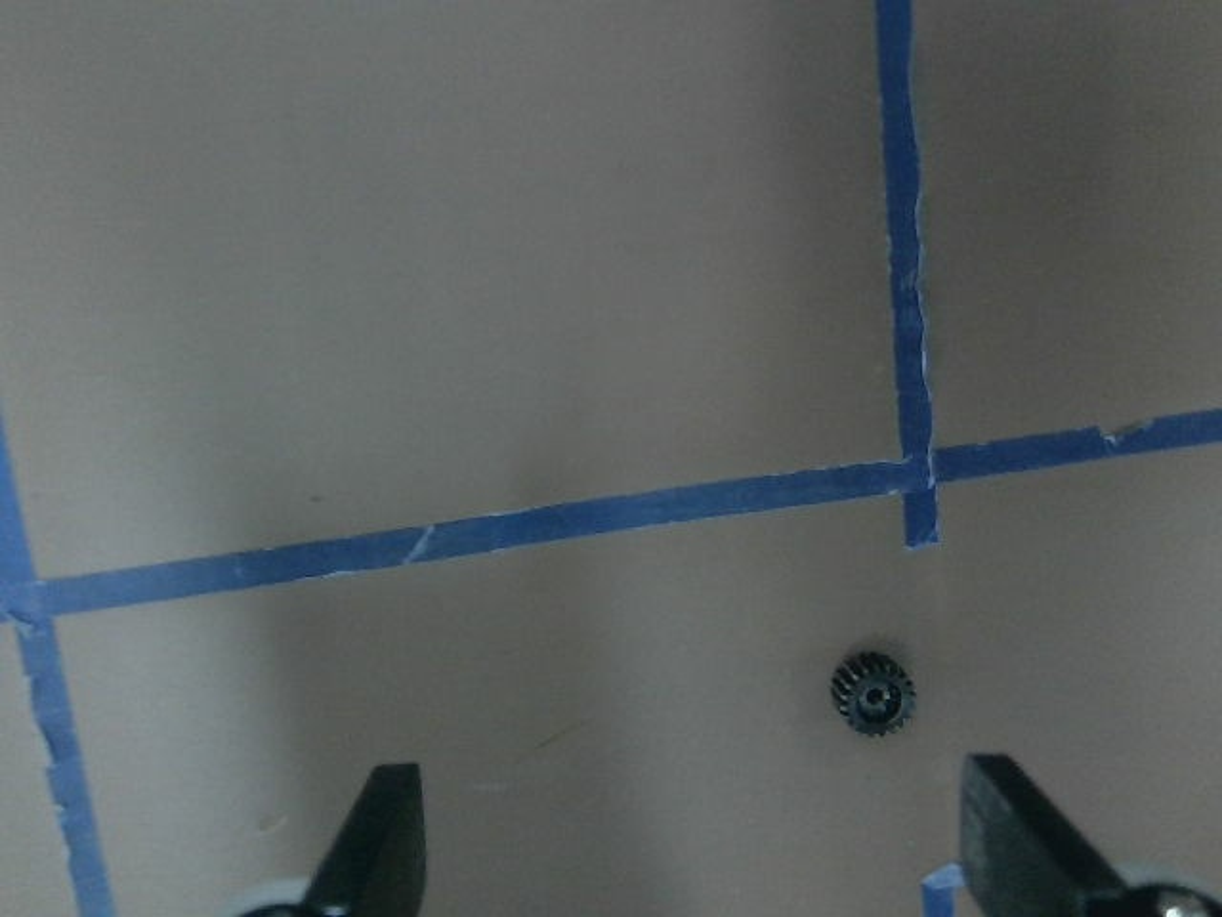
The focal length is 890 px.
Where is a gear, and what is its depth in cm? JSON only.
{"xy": [871, 688], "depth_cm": 25.4}
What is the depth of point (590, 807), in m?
0.26
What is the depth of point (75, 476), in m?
0.23
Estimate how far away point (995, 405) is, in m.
0.25
